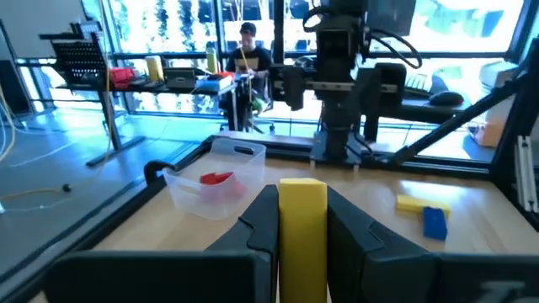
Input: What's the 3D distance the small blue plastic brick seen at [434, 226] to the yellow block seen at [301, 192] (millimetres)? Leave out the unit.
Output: 469
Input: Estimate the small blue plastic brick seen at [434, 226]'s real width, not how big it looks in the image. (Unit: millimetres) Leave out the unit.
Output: 33
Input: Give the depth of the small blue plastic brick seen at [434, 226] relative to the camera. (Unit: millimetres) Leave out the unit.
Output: 456
